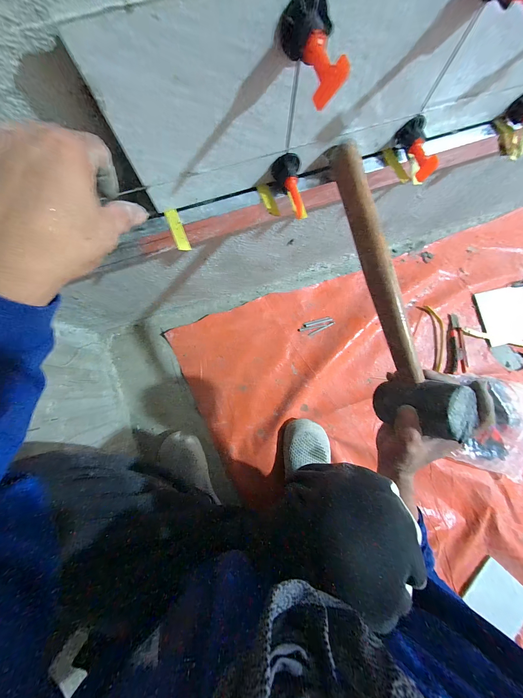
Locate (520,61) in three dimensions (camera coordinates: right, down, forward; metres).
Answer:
(0.257, -0.284, 0.241)

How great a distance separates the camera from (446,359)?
0.659 m

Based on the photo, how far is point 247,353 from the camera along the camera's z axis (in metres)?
0.651

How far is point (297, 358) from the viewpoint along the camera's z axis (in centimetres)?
64.6

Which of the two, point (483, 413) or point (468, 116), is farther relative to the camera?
point (468, 116)

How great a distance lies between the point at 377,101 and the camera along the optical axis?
0.771 ft

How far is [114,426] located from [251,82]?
60.2 centimetres

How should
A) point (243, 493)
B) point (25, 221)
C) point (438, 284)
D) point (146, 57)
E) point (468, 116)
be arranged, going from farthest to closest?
point (438, 284) → point (243, 493) → point (468, 116) → point (146, 57) → point (25, 221)

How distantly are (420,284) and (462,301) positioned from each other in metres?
0.122

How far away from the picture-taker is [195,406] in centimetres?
63.0

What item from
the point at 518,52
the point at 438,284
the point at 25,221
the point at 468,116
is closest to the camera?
the point at 25,221

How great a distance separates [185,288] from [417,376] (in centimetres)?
46.9

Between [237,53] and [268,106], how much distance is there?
4.8 cm

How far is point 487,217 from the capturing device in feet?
2.296

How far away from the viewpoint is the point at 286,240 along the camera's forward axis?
477mm

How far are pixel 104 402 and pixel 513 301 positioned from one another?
110.7 centimetres

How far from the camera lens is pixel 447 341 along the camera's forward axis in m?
0.663

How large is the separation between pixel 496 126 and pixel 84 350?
0.788 m

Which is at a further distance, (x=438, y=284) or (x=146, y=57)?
(x=438, y=284)

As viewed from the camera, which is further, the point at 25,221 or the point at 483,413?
the point at 483,413

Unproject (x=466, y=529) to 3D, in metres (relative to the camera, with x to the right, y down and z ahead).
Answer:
(0.517, 0.455, 0.616)

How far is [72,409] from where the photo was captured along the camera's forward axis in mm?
449

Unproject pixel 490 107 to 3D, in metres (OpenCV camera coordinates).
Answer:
(0.268, -0.282, 0.285)
